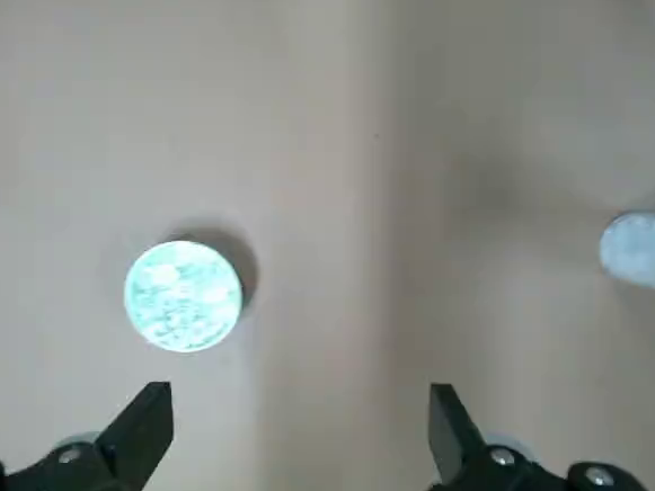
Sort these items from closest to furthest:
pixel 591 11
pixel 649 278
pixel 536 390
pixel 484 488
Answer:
pixel 484 488, pixel 649 278, pixel 591 11, pixel 536 390

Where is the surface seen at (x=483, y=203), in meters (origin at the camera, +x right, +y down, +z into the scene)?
(0.200, -0.054, 0.561)

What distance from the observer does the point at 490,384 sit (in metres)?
0.59

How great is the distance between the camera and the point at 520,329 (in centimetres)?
58.3

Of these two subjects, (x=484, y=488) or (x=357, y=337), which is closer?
(x=484, y=488)

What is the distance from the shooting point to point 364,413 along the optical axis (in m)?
0.59

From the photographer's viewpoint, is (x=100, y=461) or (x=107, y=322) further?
(x=107, y=322)

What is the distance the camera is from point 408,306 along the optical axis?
57.7 cm

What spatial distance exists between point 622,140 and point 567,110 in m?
0.08

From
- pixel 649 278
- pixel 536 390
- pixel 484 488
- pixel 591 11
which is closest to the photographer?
pixel 484 488

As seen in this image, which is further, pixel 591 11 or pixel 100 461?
pixel 591 11

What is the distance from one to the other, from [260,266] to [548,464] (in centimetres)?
48.3

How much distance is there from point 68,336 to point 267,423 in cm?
29.2

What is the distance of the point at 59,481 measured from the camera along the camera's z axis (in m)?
0.09

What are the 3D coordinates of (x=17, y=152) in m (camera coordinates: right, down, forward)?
(-0.391, -0.117, 0.547)

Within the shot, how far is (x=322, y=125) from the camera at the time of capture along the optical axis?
54.7 cm

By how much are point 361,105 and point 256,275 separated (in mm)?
253

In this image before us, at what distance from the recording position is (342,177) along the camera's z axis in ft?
1.82

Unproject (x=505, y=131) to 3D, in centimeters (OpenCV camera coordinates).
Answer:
(22.4, -14.4, 55.0)

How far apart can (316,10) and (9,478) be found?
0.55 m

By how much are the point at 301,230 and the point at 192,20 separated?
0.943 ft

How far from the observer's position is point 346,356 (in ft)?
1.91

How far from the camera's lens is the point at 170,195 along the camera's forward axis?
55.6 cm
